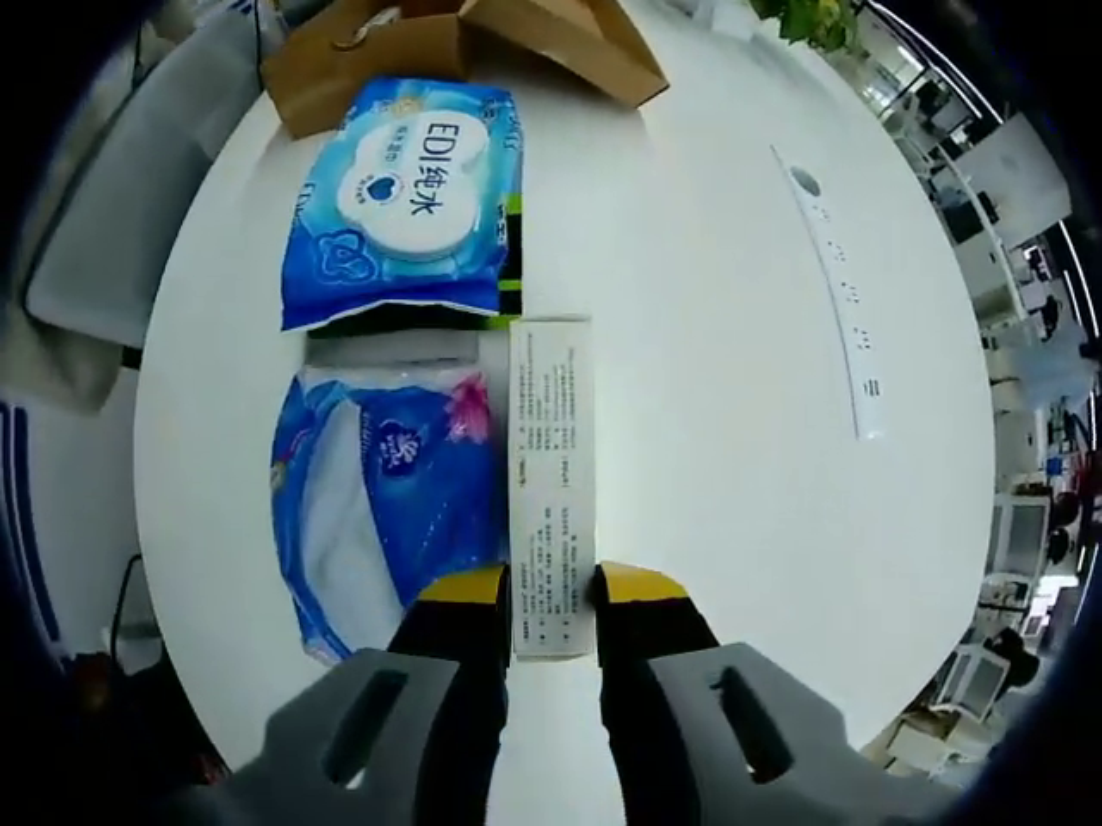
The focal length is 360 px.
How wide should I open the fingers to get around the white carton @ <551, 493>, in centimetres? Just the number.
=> 2.7
